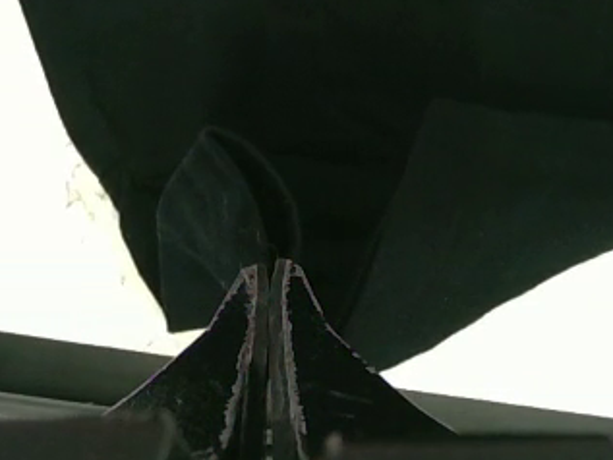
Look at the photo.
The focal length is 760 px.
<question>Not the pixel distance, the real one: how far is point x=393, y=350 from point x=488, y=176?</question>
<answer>Around 78mm.</answer>
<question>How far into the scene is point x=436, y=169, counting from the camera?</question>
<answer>Around 288mm.</answer>
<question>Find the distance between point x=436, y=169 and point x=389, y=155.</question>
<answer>Around 18mm.</answer>
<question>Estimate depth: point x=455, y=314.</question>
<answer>Around 305mm.</answer>
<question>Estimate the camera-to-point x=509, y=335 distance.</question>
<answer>Around 317mm.</answer>
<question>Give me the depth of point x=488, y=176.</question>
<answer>Around 288mm.</answer>
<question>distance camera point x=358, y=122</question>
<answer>Around 283mm.</answer>
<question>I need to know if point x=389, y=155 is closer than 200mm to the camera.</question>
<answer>No.</answer>
